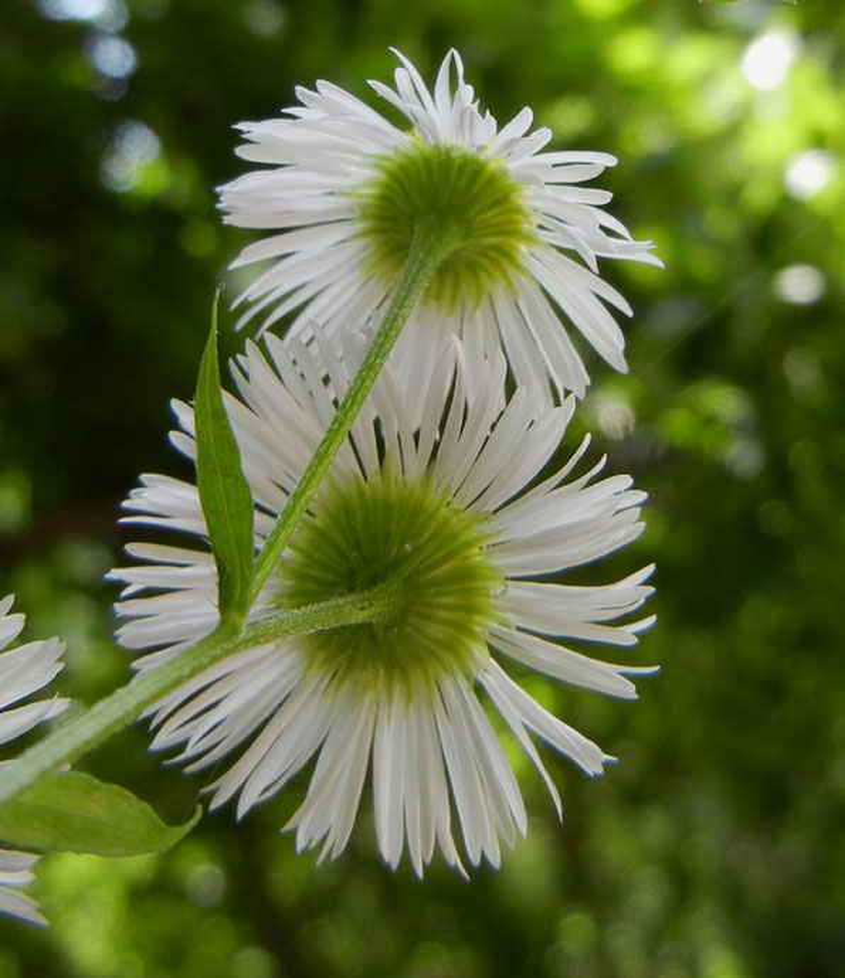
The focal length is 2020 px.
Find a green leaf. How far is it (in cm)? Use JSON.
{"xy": [223, 486], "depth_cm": 6.5}
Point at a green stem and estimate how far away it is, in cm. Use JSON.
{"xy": [357, 390], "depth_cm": 6.6}
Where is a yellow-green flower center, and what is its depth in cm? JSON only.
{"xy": [413, 579], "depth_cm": 8.1}
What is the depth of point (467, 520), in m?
0.08
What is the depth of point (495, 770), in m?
0.08
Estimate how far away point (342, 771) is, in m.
0.08
